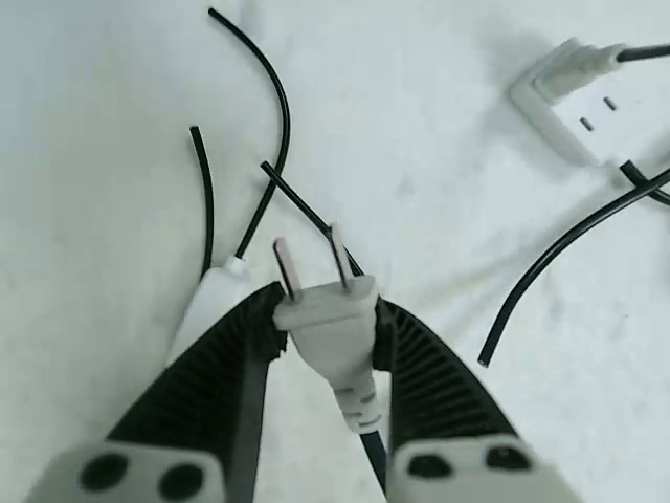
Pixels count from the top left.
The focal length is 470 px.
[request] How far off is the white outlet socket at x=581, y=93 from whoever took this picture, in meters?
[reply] 0.20 m
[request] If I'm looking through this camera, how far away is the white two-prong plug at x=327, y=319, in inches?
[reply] 5 in
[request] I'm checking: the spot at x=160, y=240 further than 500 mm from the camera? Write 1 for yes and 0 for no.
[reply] 0
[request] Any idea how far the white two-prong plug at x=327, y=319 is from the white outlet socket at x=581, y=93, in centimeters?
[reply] 15 cm
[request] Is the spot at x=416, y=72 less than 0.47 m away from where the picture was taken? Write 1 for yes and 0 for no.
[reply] 1
